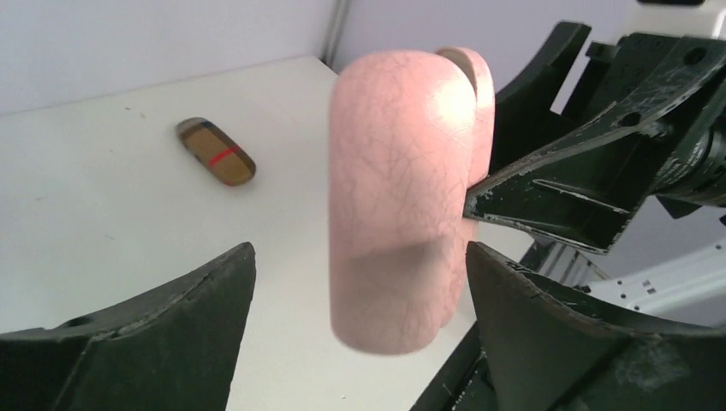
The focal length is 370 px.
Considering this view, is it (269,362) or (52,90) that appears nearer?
(269,362)

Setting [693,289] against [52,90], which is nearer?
[693,289]

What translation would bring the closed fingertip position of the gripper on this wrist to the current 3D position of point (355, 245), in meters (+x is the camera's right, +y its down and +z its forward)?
(-0.002, -0.001, 0.017)

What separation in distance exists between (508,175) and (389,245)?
0.06 meters

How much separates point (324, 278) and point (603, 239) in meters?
0.42

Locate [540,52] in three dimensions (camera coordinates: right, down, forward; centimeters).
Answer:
(10.8, -9.6, 22.6)

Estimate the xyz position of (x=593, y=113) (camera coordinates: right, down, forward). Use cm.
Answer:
(12.6, -5.3, 20.2)

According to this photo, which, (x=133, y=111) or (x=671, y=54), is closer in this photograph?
(x=671, y=54)

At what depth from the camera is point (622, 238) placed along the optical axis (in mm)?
707

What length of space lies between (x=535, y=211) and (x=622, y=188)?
0.04 m

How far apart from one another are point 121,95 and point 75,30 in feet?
0.41

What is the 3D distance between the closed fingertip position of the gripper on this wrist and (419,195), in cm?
3.3

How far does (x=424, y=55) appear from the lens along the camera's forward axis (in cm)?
14.2

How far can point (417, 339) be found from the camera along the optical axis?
18.8 cm

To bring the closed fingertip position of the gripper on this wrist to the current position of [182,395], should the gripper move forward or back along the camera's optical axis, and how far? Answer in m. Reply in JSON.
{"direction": "back", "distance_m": 0.060}

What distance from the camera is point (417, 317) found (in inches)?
7.16

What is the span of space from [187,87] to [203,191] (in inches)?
10.62

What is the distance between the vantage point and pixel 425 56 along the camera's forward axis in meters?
0.14

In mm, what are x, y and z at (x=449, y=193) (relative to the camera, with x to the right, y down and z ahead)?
(35, -7, 155)

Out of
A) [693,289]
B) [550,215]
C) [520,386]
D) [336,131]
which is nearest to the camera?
[520,386]

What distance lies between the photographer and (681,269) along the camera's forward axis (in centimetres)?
43.2

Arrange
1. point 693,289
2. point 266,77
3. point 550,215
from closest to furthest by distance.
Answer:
point 550,215
point 693,289
point 266,77

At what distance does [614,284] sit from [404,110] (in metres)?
0.46

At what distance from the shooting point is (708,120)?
0.504 feet

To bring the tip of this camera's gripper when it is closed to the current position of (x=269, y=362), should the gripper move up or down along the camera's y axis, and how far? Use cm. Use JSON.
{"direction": "down", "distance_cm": 16.9}

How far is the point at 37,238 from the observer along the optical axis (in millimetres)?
449

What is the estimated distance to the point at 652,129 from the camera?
0.515 feet
